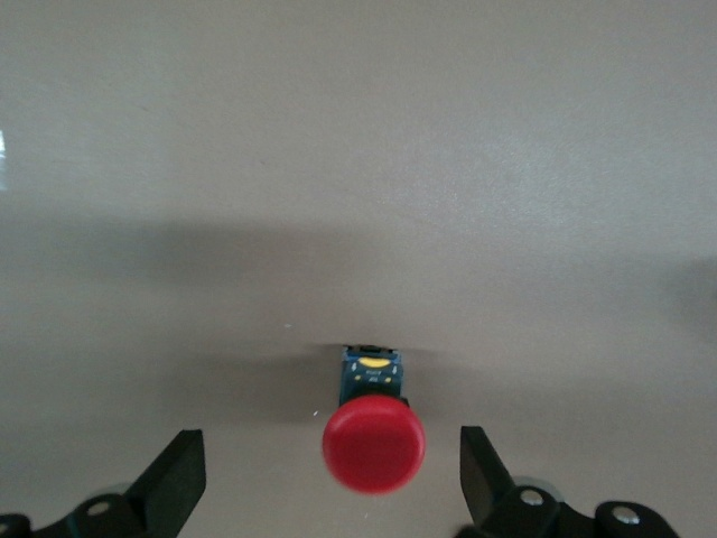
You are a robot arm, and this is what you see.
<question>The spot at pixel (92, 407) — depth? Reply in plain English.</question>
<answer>Close to 23.1 centimeters.</answer>
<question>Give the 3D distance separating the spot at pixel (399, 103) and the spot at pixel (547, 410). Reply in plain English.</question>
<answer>18.3 centimeters or so.</answer>
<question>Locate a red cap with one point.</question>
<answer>(374, 443)</answer>
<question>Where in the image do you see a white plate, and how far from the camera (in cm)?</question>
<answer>I can't spot any white plate.</answer>
